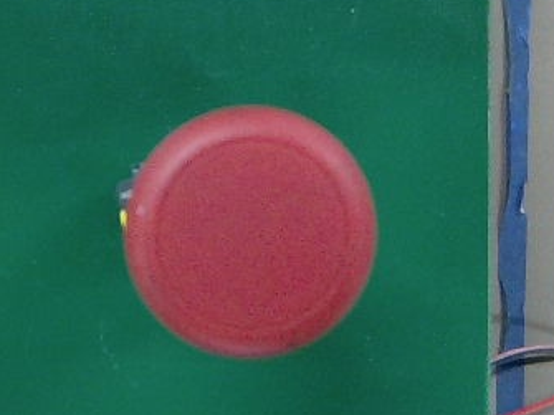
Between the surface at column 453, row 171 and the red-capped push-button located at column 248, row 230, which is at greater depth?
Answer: The surface at column 453, row 171
